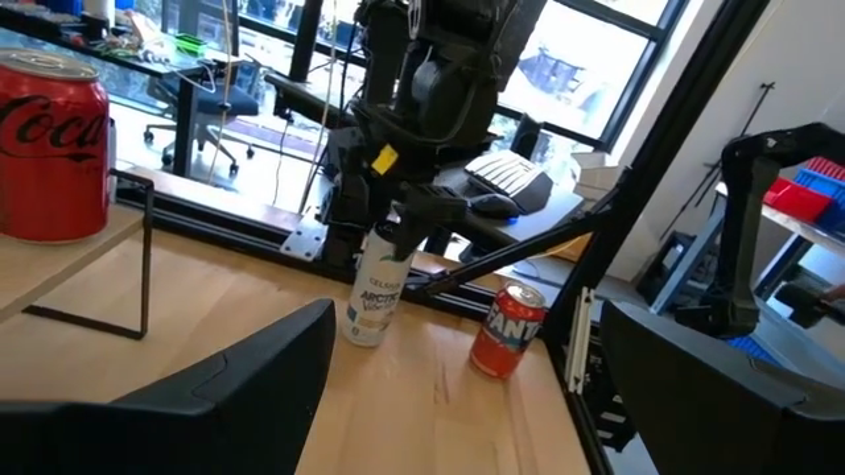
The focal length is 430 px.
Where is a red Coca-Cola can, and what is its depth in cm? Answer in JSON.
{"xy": [54, 98], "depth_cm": 26.4}
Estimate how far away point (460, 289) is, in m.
0.70
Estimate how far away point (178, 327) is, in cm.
46.6
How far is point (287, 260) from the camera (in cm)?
62.9
